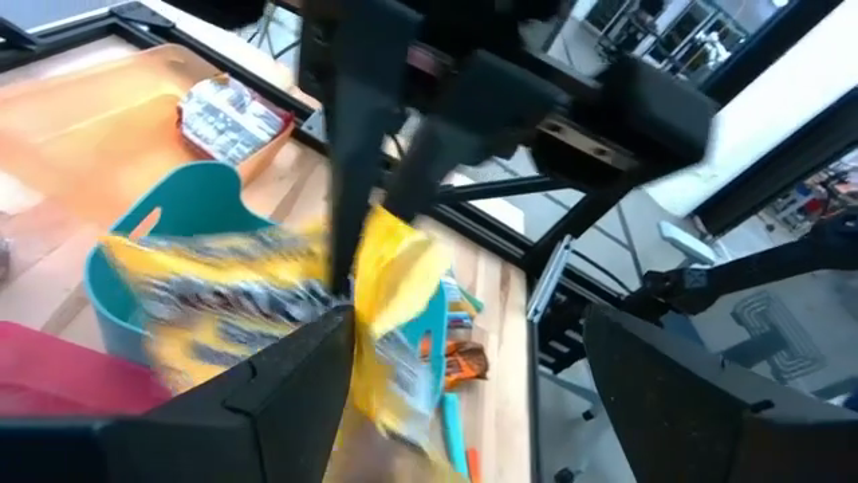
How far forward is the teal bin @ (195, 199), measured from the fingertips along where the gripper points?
29 cm.
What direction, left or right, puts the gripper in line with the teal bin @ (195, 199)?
Left.
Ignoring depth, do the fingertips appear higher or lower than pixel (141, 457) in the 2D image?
Higher.
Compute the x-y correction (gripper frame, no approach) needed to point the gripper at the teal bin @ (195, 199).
23 cm to the left, then 4 cm down.
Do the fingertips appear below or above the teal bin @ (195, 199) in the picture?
Below.
